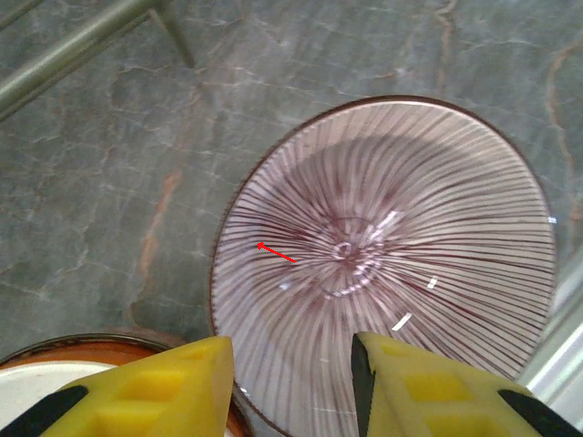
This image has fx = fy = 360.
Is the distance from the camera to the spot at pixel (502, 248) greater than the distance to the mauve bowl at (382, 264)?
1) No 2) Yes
1)
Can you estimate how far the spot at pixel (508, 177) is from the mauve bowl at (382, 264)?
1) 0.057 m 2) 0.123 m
1)
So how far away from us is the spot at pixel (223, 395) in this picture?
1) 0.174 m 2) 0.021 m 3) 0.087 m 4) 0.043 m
3)
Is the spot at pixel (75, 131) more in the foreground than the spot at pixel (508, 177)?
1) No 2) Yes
1)
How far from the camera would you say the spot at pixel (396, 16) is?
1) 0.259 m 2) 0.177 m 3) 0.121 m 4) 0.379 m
2)
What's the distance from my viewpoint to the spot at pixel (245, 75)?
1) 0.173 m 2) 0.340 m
1)
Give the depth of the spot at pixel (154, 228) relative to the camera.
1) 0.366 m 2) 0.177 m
2)
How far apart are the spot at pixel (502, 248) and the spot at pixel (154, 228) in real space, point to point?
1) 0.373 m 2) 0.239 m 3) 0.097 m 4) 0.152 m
4)
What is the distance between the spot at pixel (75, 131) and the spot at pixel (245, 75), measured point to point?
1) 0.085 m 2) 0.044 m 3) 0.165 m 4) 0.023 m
1)
